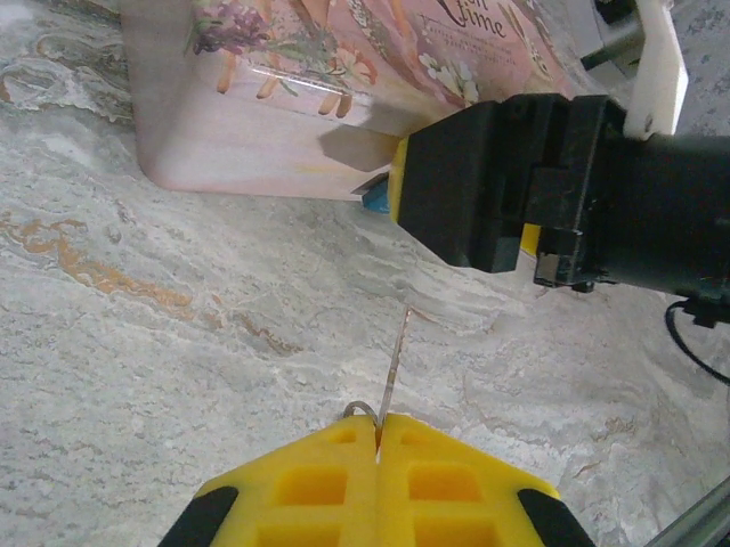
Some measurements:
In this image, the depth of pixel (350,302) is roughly 23.7 cm.
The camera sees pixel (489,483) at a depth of 6.5 cm.
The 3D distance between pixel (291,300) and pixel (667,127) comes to 17.0 cm.
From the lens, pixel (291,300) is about 21.6 cm away.
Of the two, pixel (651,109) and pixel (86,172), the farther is pixel (86,172).
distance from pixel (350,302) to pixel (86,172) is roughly 13.2 cm
